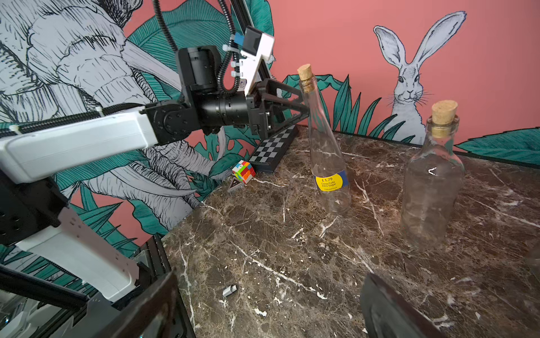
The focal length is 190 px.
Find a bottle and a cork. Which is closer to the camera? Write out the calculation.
Bottle: pixel (329, 173), depth: about 39.9 cm
Cork: pixel (443, 109), depth: about 21.4 cm
Compare the depths: 21.4 < 39.9
Answer: cork
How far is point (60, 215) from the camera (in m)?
0.317
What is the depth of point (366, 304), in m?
0.088
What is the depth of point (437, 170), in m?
0.247
